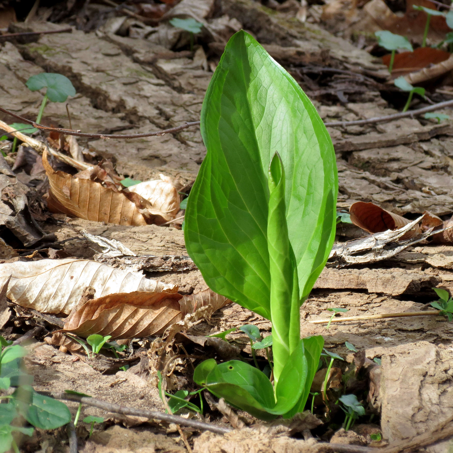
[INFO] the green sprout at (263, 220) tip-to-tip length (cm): 20.8
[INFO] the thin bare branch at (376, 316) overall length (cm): 8.5
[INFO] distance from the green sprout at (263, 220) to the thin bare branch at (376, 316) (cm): 12.0
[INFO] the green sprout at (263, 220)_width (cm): 7.9
